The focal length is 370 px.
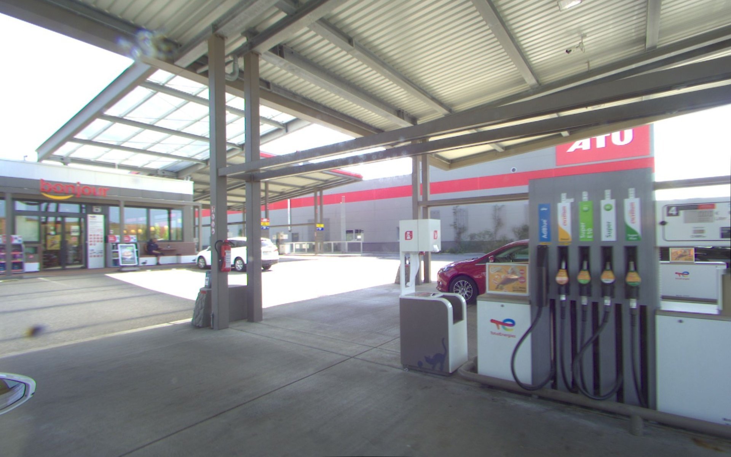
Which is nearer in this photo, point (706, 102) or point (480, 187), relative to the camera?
point (706, 102)

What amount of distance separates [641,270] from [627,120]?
146 centimetres

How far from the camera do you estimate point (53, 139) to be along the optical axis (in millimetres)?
14777

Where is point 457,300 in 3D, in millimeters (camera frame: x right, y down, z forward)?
(2084, 1420, 8482)

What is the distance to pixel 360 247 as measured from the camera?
3786 centimetres

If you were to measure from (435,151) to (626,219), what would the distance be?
85.2 inches

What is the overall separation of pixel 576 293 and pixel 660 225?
807 mm

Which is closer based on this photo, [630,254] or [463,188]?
[630,254]

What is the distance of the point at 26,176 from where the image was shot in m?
15.2

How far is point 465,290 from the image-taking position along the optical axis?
835cm

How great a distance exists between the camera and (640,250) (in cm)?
301

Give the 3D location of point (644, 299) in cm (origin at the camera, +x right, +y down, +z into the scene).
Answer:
(223, 50, 299)

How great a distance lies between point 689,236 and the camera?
2.84 m

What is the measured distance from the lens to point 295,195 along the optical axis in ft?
115

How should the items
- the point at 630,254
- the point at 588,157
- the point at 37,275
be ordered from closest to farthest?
the point at 630,254, the point at 37,275, the point at 588,157

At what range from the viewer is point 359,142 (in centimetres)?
444

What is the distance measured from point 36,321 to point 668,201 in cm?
941

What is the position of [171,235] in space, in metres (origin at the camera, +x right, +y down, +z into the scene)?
(-11.62, -0.01, 22.38)

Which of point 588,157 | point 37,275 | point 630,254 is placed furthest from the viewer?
point 588,157

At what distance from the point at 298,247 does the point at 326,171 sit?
126 feet

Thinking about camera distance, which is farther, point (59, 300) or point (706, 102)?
point (59, 300)

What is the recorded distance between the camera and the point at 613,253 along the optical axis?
10.5 feet

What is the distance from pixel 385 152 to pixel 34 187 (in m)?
17.3
